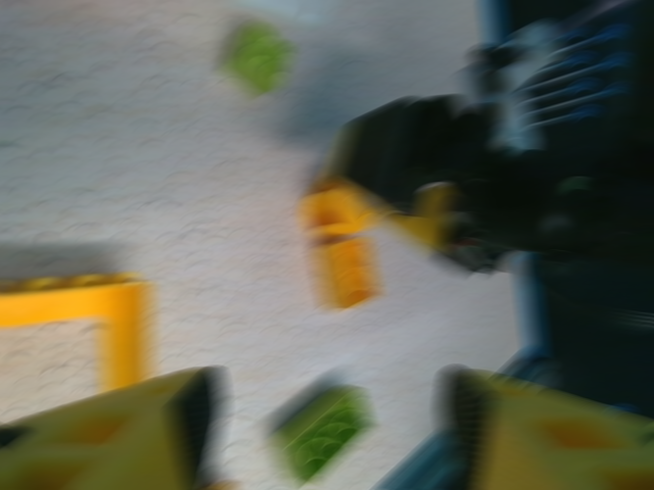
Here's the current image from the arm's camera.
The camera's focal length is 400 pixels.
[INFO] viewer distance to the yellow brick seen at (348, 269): 28.8 cm.
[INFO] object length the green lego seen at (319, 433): 7.0 cm.
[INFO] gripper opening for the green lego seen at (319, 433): 3.9 cm.
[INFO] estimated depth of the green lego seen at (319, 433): 26.4 cm.
